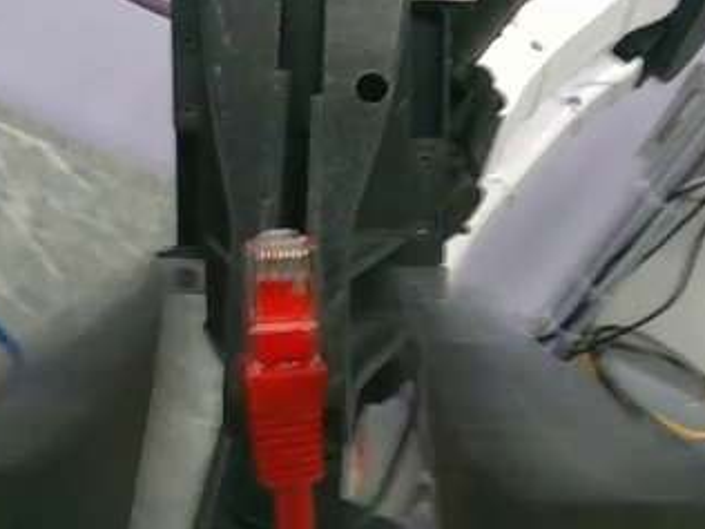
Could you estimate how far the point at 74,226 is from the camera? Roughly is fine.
67 cm
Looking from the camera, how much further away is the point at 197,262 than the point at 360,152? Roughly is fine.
5 cm
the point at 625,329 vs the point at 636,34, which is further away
The point at 625,329
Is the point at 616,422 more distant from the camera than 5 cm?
Yes
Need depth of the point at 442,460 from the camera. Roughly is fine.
11 cm
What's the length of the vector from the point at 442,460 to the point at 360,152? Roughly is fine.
9 cm
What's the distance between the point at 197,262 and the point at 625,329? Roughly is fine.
80 cm
